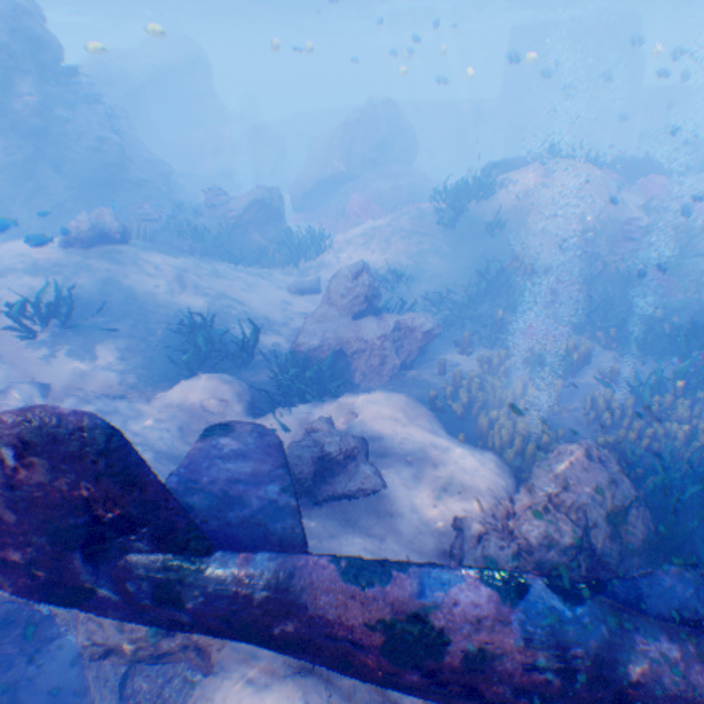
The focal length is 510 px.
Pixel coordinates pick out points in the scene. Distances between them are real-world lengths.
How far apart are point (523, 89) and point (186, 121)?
85.4ft

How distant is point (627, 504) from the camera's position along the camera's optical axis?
639cm

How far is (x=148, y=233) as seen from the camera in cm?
1881

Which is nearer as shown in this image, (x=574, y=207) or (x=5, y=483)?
(x=5, y=483)

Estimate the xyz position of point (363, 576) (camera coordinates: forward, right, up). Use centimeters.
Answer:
(410, 10, -185)

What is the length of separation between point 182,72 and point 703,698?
4067 centimetres

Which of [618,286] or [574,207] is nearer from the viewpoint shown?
[618,286]

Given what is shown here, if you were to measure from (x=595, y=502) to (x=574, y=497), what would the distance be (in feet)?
0.89

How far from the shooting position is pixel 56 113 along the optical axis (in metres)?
20.0

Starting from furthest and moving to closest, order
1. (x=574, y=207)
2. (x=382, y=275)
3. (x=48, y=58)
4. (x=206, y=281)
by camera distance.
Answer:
(x=48, y=58) > (x=574, y=207) > (x=382, y=275) > (x=206, y=281)

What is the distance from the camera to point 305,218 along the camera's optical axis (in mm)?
27802

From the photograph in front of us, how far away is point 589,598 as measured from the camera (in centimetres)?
411

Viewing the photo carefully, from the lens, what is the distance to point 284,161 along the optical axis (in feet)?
137

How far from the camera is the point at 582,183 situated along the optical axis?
59.1ft

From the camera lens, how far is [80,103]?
69.2 feet

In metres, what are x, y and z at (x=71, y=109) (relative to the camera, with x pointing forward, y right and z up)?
(20.21, -10.61, 9.08)

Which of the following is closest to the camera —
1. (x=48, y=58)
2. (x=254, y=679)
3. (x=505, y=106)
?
(x=254, y=679)

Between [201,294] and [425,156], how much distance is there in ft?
112

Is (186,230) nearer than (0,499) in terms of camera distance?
No

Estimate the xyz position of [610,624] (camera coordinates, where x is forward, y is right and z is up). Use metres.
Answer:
(3.98, 2.09, -2.21)

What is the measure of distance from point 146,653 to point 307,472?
2.84m

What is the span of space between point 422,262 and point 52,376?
11472 mm

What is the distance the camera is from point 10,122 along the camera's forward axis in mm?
18221
